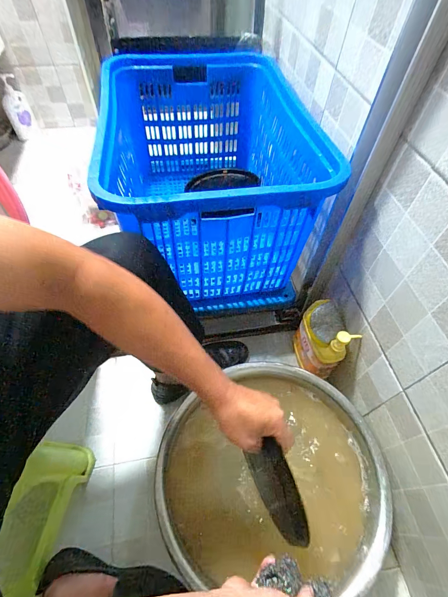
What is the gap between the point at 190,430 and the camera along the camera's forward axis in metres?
0.66

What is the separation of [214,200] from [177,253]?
151 mm

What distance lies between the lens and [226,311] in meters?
0.91

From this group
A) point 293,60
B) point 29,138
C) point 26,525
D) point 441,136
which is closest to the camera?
point 441,136

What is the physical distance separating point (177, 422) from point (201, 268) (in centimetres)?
34.4

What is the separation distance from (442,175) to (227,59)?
2.280 feet

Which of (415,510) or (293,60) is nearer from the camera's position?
(415,510)

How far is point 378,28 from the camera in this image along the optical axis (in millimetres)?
587

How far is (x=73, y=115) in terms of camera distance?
153.6cm

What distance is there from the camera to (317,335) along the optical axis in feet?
2.35

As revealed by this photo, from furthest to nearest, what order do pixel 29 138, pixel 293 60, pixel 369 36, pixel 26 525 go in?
1. pixel 29 138
2. pixel 293 60
3. pixel 369 36
4. pixel 26 525

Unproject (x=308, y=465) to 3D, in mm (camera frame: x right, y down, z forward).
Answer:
(179, 357, 630)

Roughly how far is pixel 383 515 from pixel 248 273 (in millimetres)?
547

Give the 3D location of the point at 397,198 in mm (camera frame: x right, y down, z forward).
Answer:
(289, -165, 510)

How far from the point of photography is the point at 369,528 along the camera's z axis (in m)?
0.56

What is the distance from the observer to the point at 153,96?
921 millimetres

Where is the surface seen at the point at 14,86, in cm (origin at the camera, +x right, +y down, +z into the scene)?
(-90.8, -91.7, 133.0)

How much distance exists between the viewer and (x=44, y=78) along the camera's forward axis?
140.0cm

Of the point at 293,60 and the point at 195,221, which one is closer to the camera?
the point at 195,221

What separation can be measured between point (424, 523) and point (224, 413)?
0.47 meters

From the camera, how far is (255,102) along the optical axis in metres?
0.91

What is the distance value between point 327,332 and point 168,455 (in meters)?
0.45

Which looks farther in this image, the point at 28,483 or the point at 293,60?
the point at 293,60
